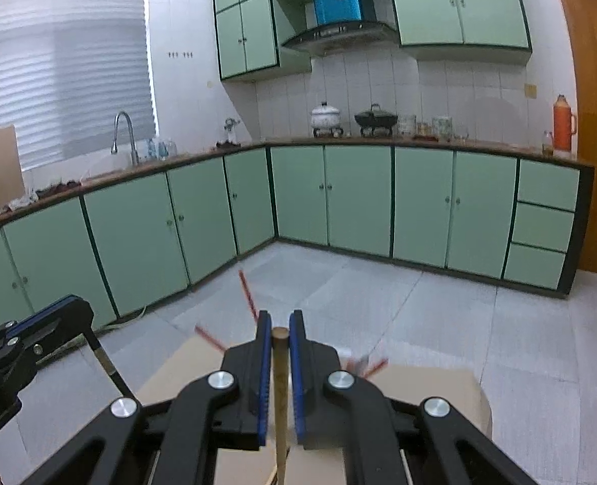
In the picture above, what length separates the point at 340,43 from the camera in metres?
1.868

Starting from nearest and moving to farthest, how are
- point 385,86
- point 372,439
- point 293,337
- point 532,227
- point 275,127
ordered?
point 372,439, point 293,337, point 532,227, point 385,86, point 275,127

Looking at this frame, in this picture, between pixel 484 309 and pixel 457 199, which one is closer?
pixel 484 309

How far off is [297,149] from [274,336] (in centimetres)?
205.0

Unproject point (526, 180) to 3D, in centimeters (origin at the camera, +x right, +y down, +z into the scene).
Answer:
(118.7, -32.0, 126.7)

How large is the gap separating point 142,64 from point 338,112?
1.468 meters

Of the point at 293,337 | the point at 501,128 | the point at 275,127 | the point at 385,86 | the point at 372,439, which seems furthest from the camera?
the point at 275,127

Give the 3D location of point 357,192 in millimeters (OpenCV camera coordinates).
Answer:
(372, -312, 1912)

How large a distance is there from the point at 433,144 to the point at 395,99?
0.720 m

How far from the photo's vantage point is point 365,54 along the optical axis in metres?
2.007

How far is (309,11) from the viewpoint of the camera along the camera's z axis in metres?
2.069

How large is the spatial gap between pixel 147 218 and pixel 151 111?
957 millimetres

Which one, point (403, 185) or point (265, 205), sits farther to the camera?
point (265, 205)

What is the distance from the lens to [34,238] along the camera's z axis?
1.025 m

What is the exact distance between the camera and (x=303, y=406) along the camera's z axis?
0.077m

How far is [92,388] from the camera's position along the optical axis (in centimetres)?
102.9

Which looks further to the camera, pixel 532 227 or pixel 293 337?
pixel 532 227

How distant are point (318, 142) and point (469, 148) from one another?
94.5 centimetres

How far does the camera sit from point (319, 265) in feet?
6.667

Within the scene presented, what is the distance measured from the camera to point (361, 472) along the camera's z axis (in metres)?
0.052

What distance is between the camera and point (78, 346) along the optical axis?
128.0 centimetres

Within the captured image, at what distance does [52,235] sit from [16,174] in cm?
39.8

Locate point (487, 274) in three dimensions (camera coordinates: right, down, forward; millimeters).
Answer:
(1110, 184, 1570)
